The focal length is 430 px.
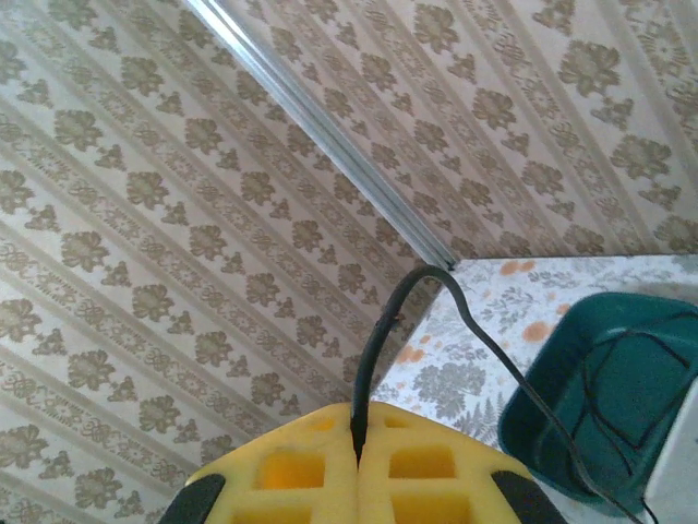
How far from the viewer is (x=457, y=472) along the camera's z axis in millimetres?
66

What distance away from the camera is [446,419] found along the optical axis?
0.664 m

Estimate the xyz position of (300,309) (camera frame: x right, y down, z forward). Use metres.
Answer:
(-0.104, 0.096, 0.860)

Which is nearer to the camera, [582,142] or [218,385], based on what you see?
[582,142]

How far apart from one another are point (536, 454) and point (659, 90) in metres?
0.435

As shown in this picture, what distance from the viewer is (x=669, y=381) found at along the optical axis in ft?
1.538

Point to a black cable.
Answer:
(376, 338)

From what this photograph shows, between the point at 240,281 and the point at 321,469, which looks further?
the point at 240,281

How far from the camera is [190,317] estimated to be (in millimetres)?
763

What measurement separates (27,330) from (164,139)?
37.6 centimetres

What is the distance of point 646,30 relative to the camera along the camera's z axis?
41.1 cm

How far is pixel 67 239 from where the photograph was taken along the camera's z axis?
67.6 centimetres

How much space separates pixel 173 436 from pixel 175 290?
0.256 m

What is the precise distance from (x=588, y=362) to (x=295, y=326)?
0.520 m

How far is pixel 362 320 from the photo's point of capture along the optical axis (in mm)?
926

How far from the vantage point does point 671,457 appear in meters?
0.370

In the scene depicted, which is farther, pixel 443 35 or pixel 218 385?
pixel 218 385

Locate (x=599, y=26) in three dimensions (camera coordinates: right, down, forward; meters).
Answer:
(0.254, -0.241, 0.433)
